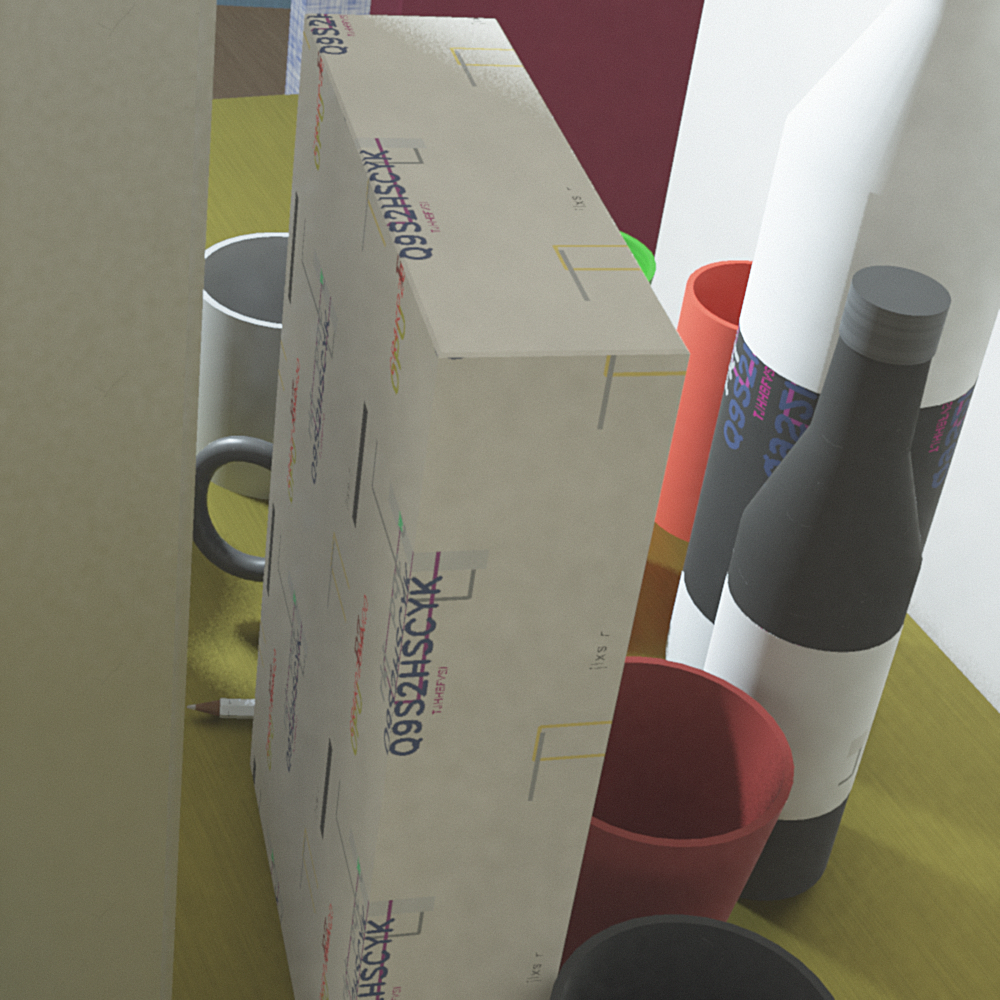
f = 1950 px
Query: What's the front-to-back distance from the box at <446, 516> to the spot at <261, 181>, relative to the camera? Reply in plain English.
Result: The camera's distance to the spot at <261, 181> is greater than its distance to the box at <446, 516> by 0.661 m.
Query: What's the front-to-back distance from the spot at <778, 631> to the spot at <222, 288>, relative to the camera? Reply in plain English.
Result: The camera's distance to the spot at <222, 288> is greater than its distance to the spot at <778, 631> by 0.236 m.
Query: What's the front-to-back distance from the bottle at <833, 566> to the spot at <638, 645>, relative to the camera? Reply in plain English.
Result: The camera's distance to the spot at <638, 645> is greater than its distance to the bottle at <833, 566> by 0.190 m.
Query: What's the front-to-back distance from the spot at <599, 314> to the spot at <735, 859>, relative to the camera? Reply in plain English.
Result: The camera's distance to the spot at <735, 859> is greater than its distance to the spot at <599, 314> by 0.155 m.
